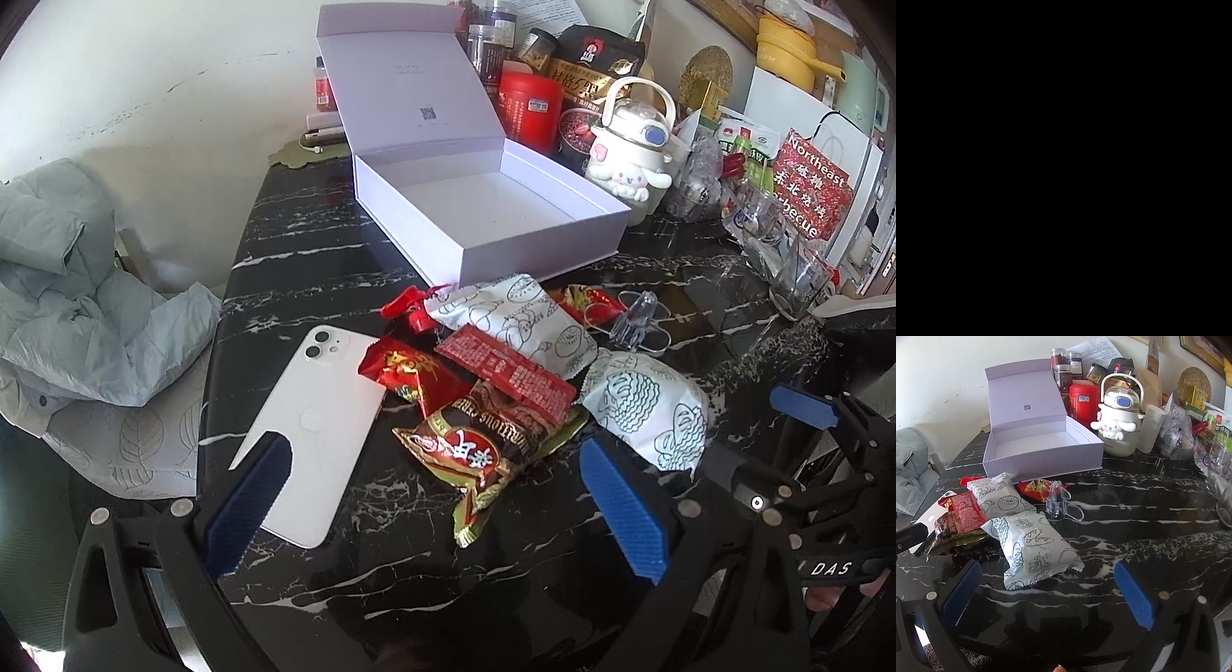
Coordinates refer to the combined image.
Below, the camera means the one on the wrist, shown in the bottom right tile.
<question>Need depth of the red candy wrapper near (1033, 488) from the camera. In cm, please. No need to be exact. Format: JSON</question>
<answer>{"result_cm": 24}</answer>
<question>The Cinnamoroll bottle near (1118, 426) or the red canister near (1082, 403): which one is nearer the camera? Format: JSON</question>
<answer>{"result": "Cinnamoroll bottle"}</answer>
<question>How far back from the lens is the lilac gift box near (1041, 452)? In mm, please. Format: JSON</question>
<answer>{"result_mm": 256}</answer>
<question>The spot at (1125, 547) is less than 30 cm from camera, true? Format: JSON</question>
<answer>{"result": true}</answer>
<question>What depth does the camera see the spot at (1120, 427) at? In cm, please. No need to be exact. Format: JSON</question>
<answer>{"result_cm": 28}</answer>
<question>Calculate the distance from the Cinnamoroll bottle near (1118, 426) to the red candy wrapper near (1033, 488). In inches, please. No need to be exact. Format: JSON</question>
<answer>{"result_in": 8}</answer>
